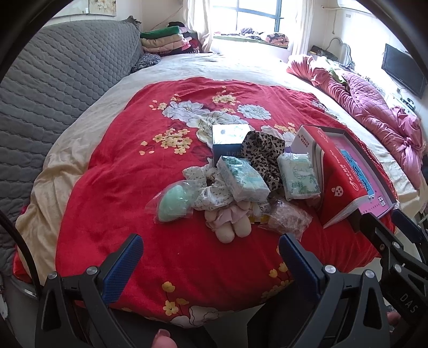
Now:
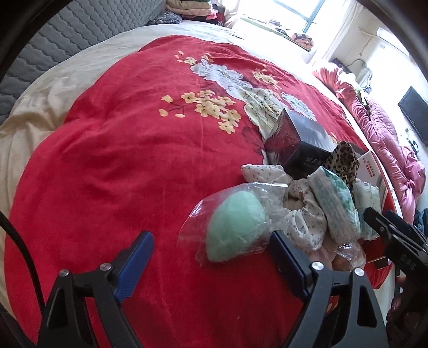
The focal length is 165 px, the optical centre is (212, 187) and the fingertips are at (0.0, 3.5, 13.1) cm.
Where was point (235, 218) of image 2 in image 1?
[168, 198]
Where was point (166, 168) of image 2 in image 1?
[142, 181]
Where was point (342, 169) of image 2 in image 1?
[256, 151]
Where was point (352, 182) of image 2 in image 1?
[275, 158]
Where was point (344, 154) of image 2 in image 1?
[257, 140]
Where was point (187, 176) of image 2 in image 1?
[153, 183]
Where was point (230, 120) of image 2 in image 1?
[184, 145]
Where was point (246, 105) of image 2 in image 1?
[199, 129]
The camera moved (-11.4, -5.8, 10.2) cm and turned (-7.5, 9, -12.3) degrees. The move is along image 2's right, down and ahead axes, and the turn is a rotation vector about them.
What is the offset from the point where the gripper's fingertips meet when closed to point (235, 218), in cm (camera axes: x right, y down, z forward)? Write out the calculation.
In image 1: (168, 198)
Lens distortion: small
Corrected for the turn = (168, 198) rotated by (7.5, -9, 12.3) degrees = (140, 163)
Parallax in x = 140 - 235 = -95 px
Pixels from centre = 140 - 212 = -72 px
Depth = (focal length × move right - pixels from centre × move ahead) / parallax = (165 × (-11.4) - (-72) × 10.2) / (-95) = (-1881 - (-734.4)) / (-95) = -1146.6 / (-95) = 12.1 cm
Right of the camera = (x - centre x) × depth / focal length = (235 - 212) × 12.1 / 165 = 1.7 cm
Down from the camera = (y - centre y) × depth / focal length = (218 - 187) × 12.1 / 165 = 2.3 cm
From the fingertips = (right, down, depth) - fingertips = (1.7, 2.3, 12.1) - (0.0, 3.5, 13.1) = (1.7, -1.2, -1.0) cm
Between the fingers? maybe
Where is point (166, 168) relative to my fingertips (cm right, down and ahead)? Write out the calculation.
In image 1: (142, 181)
Lens distortion: too large to triangulate
Depth ≈ 14.4 cm
Right of the camera = (x - centre x) × depth / focal length = (166 - 212) × 14.4 / 165 = -4.0 cm
Down from the camera = (y - centre y) × depth / focal length = (168 - 187) × 14.4 / 165 = -1.7 cm
From the fingertips = (right, down, depth) - fingertips = (-4.0, -1.7, 14.4) - (0.0, 3.5, 13.1) = (-4.0, -5.2, 1.3) cm
Between the fingers? no
